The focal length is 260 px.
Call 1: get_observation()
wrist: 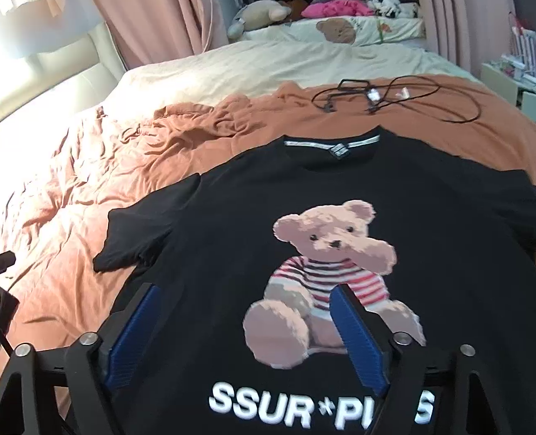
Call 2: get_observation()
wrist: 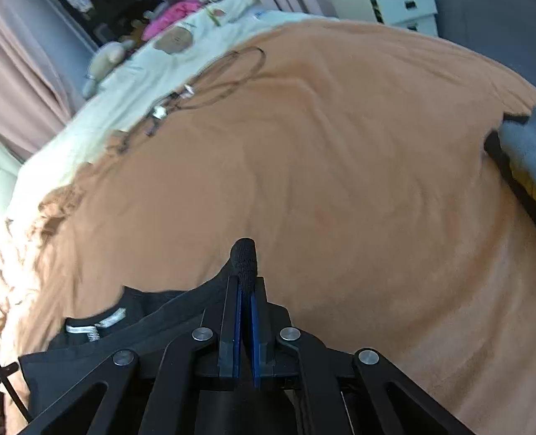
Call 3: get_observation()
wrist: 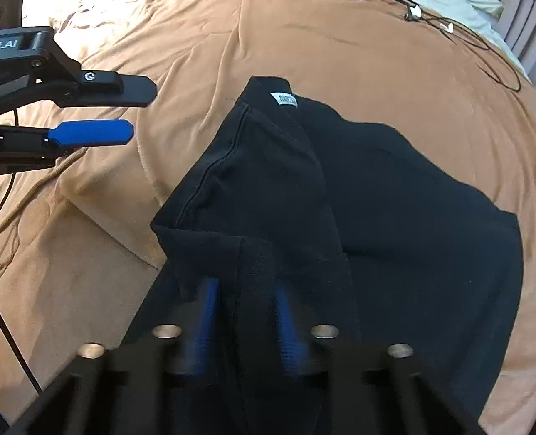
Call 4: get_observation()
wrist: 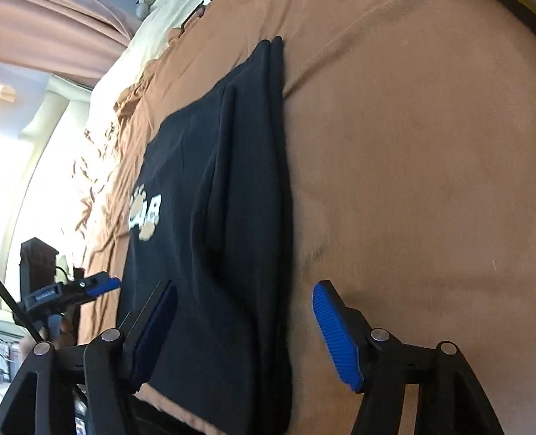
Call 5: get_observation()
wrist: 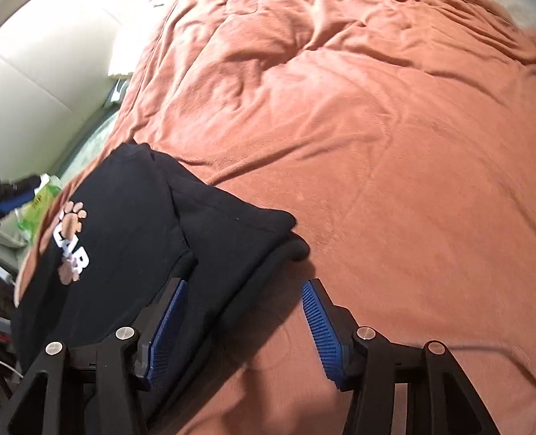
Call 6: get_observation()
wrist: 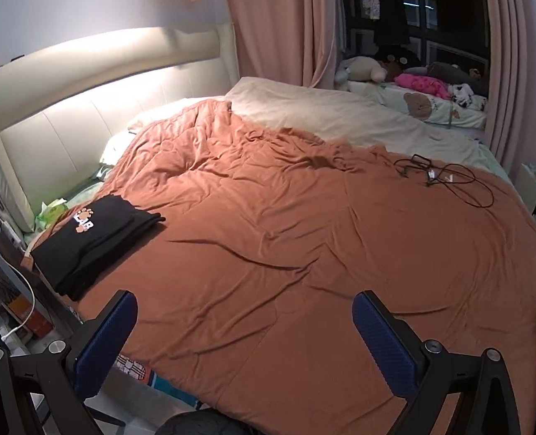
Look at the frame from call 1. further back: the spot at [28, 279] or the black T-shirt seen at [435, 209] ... The spot at [28, 279].
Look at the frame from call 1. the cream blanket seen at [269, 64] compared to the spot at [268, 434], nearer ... The spot at [268, 434].
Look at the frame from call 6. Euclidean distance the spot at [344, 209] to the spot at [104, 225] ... 55.7 centimetres.
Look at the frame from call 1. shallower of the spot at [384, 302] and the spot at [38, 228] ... The spot at [384, 302].
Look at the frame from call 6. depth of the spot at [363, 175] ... 69.2 centimetres.
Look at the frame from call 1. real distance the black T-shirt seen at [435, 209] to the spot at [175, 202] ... 43.0 centimetres.
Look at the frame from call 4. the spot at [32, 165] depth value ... 115.1 centimetres.
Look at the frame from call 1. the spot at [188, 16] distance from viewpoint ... 112.0 centimetres.
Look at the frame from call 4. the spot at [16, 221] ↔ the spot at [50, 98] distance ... 95.8 centimetres.
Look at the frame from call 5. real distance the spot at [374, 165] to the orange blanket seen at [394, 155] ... 1.8 centimetres.
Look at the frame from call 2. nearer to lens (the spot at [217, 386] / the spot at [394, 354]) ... The spot at [217, 386].
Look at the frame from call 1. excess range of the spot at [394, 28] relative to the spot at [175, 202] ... 58.9 centimetres.
